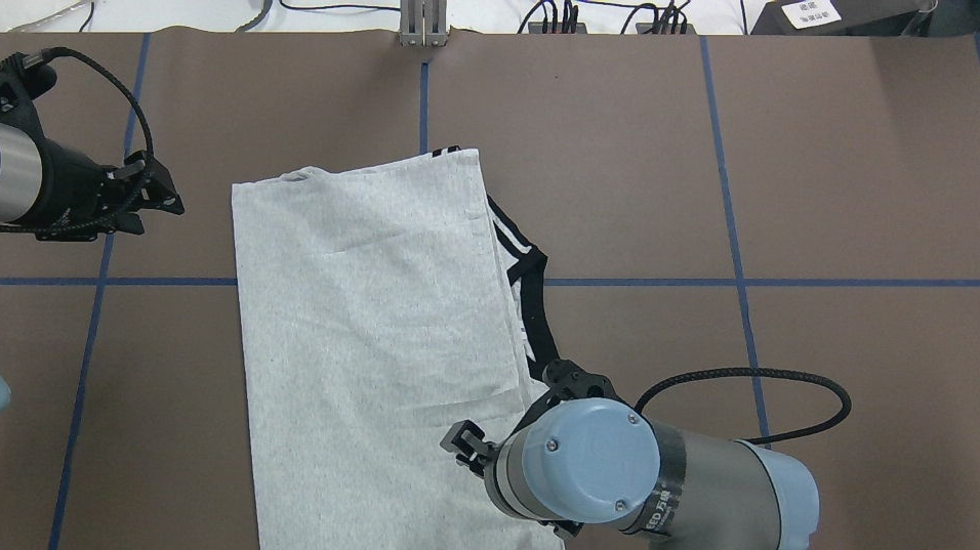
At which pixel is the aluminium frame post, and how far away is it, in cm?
(421, 23), 99.3 cm
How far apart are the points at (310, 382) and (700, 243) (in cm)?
52.9
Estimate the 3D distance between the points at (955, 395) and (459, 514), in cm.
60.9
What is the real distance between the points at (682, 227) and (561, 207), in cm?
15.9
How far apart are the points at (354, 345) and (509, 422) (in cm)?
20.7
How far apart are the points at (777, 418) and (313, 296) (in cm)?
57.4
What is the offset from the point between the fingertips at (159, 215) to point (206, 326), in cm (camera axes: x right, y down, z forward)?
0.6, 10.7, 13.2
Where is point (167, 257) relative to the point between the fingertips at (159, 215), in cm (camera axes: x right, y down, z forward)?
-5.3, 1.9, 16.1
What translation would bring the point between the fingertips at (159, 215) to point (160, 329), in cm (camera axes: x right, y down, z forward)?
-4.9, 11.1, 12.7
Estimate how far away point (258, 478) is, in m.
0.802
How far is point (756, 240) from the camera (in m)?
0.929
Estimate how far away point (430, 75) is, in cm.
101.4
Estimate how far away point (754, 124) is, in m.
0.988
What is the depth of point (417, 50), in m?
1.021
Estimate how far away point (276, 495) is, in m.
0.791
